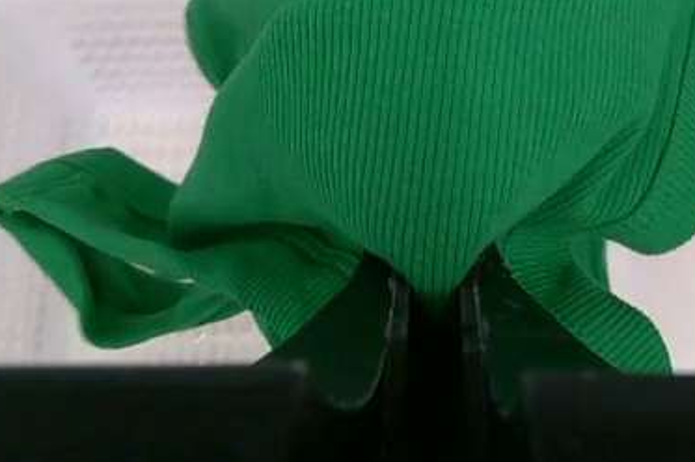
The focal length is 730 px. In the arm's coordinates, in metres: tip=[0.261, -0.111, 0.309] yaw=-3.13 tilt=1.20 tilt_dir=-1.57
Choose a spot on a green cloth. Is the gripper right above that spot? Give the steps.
Green cloth: at (438, 92)
Spot straight below the gripper: (446, 244)
Offset right in the image ≈ -0.003 m
Offset up in the image ≈ 0.014 m
Image right, in the arm's axes = (cos(yaw), sin(yaw)) = (cos(-3.13), sin(-3.13)) = (-1.000, -0.012)
Image up, in the arm's axes = (-sin(yaw), cos(yaw)) = (0.012, -1.000)
Move = offset right × image right + offset up × image up = -0.003 × (-1.000, -0.012) + 0.014 × (0.012, -1.000) = (0.003, -0.014) m
Target = tip + move = (0.261, -0.111) + (0.003, -0.014) = (0.264, -0.125) m
Distance to move = √(0.003² + (-0.014)²) = 0.014 m
Lined up (within 0.02 m)? 0.014 < 0.02, so yes
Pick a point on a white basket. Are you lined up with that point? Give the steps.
White basket: at (56, 64)
Spot straight below the gripper: (446, 244)
Offset right in the image ≈ -0.218 m
Offset up in the image ≈ 0.151 m
Image right, in the arm's axes = (cos(yaw), sin(yaw)) = (cos(-3.13), sin(-3.13)) = (-1.000, -0.012)
Image up, in the arm's axes = (-sin(yaw), cos(yaw)) = (0.012, -1.000)
Move = offset right × image right + offset up × image up = -0.218 × (-1.000, -0.012) + 0.151 × (0.012, -1.000) = (0.220, -0.148) m
Target = tip + move = (0.261, -0.111) + (0.220, -0.148) = (0.481, -0.259) m
Distance to move = √(0.220² + (-0.148)²) = 0.265 m
Lined up (within 0.02 m)? 0.265 ≥ 0.02, so no
